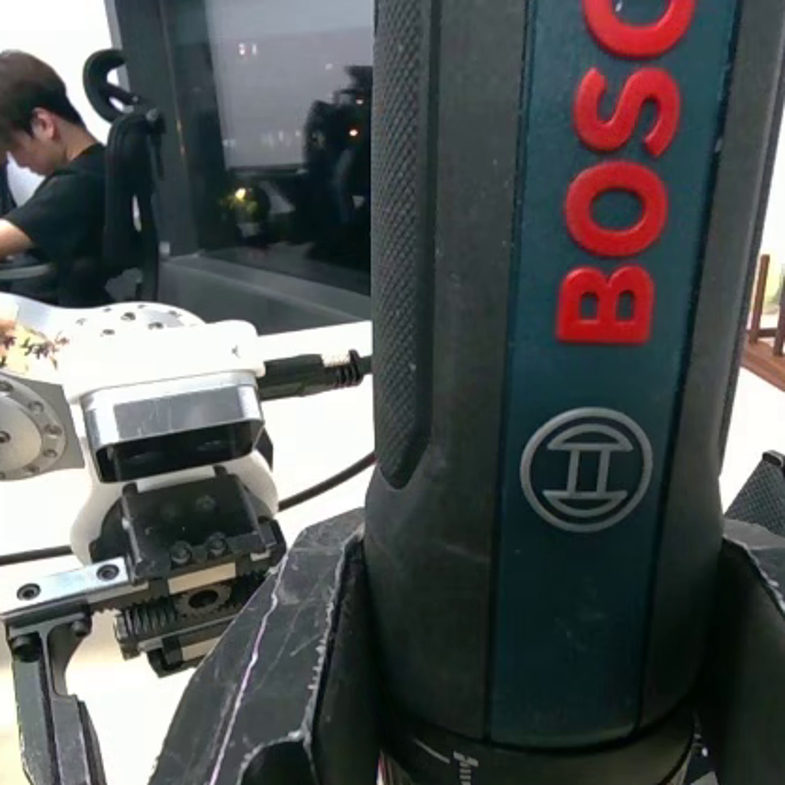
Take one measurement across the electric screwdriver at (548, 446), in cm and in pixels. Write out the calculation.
Real size ≈ 3.2 cm
Opposite edges: (377, 443), (722, 450)
Size in pixels = √((722 - 377)² + (450 - 443)²) = 345 px
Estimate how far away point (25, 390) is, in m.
0.24
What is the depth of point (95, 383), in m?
0.18
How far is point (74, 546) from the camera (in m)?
0.21
